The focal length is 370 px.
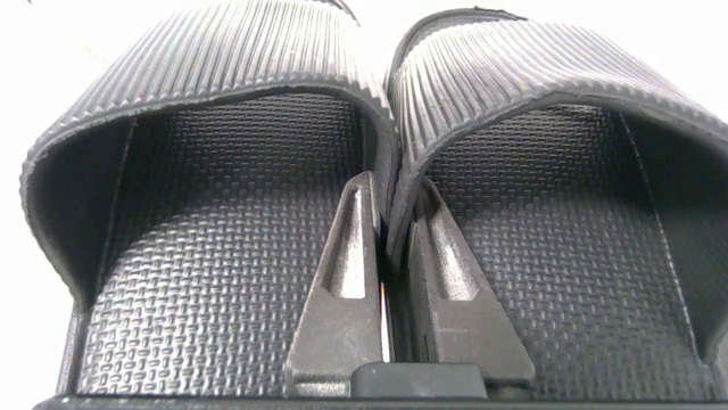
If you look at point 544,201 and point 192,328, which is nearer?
point 192,328

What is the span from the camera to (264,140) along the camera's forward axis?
6.19 inches

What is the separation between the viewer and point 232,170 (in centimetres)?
15.1

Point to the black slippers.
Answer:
[229, 228]

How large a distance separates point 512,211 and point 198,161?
12.7 cm

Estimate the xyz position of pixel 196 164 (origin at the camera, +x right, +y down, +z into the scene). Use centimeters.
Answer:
(-6.6, -1.5, 14.9)

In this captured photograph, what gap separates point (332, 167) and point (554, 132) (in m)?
0.096

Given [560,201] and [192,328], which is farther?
[560,201]

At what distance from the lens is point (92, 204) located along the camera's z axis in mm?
122

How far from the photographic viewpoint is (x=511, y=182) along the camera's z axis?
150 mm

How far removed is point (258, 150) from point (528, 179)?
0.112 metres

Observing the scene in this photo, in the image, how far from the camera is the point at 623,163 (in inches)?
6.14

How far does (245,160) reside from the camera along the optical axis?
0.153m

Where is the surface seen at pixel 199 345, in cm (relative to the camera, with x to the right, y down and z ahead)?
(-4.4, 3.9, 10.1)

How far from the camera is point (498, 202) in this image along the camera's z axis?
0.148 meters

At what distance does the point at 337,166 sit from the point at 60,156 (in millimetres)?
90

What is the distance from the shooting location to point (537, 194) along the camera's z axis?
150 mm
